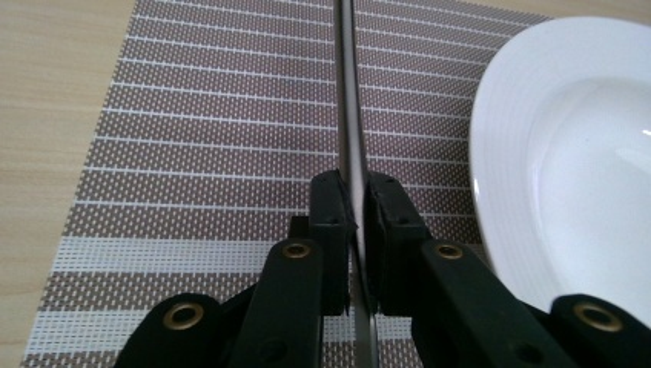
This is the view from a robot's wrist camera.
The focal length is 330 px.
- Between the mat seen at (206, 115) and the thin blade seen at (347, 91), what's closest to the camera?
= thin blade
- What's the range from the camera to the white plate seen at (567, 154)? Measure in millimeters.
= 154
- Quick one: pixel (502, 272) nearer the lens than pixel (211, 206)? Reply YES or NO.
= YES
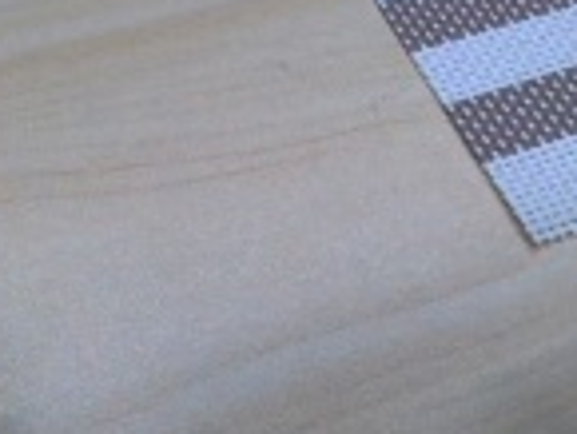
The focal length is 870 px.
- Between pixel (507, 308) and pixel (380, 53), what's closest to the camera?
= pixel (507, 308)
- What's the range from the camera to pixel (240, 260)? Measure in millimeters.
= 117
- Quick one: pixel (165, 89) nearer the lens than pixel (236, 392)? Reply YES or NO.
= NO
